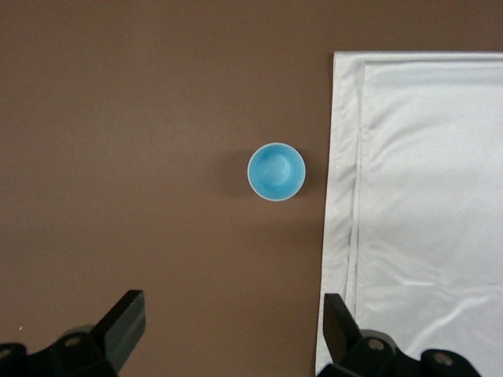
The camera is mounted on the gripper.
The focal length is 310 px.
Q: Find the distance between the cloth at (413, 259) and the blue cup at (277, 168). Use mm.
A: 267 millimeters
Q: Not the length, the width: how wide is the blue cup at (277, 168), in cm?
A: 8.4 centimeters
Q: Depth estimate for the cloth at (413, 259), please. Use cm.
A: 49.3 centimeters
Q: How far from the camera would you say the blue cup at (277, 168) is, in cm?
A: 48.2 centimeters
